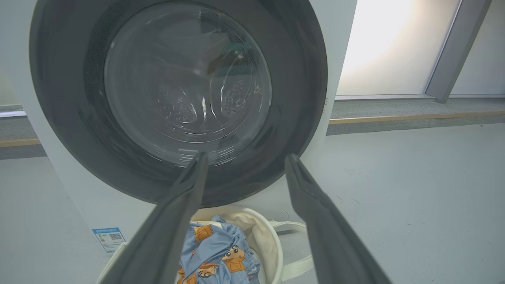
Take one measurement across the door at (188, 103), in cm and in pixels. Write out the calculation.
Physical span ~ 47.9 cm
Endpoints: (40, 103), (323, 103)
Span in pixels = 323 - 40 = 283 px
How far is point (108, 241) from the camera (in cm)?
51.5
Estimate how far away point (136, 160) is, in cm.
39.3
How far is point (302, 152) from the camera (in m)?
0.40
